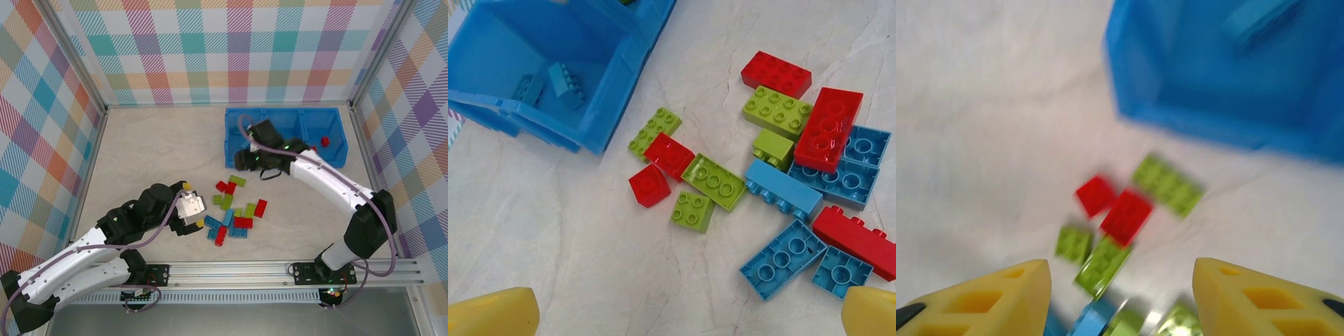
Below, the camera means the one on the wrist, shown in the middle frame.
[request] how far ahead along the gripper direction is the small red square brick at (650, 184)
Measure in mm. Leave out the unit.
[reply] 212
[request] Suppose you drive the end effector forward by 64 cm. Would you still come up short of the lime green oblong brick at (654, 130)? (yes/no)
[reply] no
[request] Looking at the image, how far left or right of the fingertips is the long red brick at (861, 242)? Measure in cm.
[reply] right: 12.2
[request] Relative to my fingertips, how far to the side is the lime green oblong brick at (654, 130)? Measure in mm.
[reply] left: 37
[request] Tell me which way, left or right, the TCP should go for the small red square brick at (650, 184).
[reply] left
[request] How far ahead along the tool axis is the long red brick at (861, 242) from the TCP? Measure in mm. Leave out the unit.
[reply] 107
